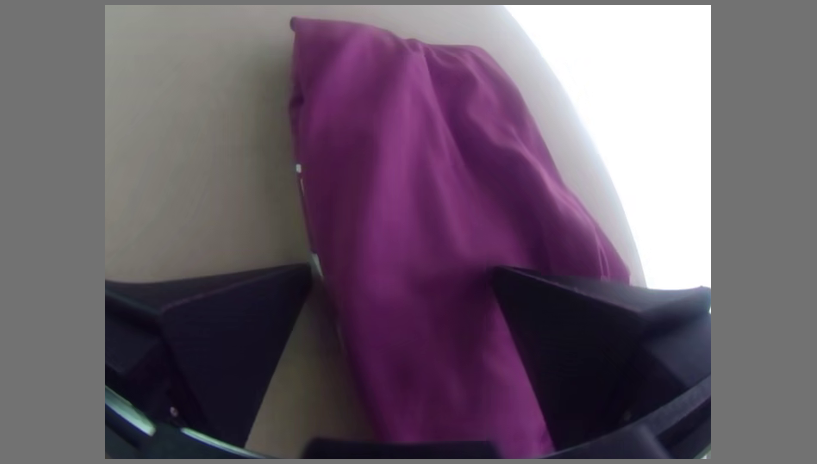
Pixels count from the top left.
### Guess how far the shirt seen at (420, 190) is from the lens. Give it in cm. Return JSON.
{"value_cm": 10.4}

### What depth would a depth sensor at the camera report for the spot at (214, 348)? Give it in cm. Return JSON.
{"value_cm": 5.2}

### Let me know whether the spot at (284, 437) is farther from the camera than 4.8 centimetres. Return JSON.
{"value": true}

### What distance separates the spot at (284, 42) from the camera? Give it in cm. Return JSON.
{"value_cm": 12.5}

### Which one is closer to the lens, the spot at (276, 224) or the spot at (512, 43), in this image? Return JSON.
{"value": "spot at (276, 224)"}

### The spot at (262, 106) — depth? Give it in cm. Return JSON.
{"value_cm": 11.4}

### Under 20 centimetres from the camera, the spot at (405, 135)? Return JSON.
{"value": true}

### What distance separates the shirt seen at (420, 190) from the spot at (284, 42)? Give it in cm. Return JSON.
{"value_cm": 11.3}

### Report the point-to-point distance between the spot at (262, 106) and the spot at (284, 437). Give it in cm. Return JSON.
{"value_cm": 14.4}

